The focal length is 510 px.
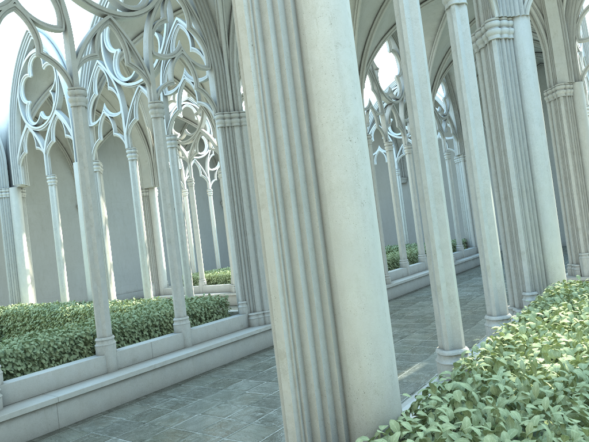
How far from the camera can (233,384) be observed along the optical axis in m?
6.54

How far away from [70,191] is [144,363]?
1509 centimetres

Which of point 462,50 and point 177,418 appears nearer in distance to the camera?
point 462,50

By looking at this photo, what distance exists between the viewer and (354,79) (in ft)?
7.81

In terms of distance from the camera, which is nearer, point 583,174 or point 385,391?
point 385,391

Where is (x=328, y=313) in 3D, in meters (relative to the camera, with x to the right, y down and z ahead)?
(0.16, 0.42, 2.33)

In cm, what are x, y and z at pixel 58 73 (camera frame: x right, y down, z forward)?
(-553, -345, 1197)

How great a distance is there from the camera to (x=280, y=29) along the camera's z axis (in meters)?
2.35

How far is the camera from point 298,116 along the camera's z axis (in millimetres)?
2379

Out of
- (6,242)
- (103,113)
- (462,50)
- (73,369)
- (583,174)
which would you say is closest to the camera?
(462,50)

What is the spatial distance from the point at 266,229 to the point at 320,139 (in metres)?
0.48

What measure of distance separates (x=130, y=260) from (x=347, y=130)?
20.8m

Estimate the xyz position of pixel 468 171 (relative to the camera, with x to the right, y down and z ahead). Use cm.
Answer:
(170, -48, 499)

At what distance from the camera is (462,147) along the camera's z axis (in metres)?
19.0

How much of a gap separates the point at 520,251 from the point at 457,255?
455 inches

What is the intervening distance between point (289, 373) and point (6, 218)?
13981mm

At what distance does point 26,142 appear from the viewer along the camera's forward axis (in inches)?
526

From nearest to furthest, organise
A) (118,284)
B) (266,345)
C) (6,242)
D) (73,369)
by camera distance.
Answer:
(73,369) < (266,345) < (6,242) < (118,284)

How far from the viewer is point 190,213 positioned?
24.8 metres

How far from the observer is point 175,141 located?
10.00 m

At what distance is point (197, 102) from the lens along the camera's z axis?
9.44 m

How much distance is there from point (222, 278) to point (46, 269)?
7.33 meters

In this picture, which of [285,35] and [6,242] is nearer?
[285,35]
